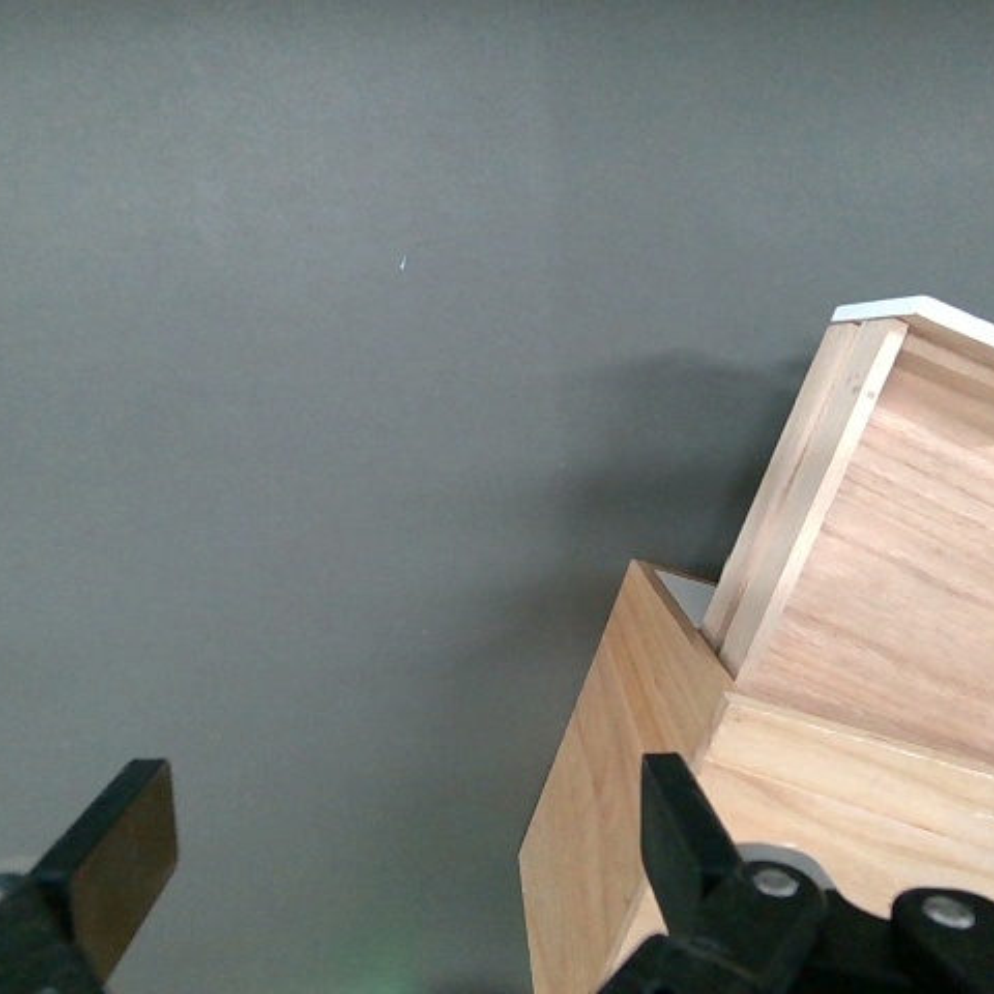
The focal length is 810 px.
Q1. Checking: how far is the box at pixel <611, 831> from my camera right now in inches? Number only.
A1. 17.6

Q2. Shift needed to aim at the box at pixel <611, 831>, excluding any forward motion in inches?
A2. right 3.7; down 5.7

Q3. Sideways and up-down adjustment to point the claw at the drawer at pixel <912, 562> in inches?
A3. right 10.3; up 0.2

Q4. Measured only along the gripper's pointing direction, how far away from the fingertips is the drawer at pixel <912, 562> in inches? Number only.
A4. 11.1

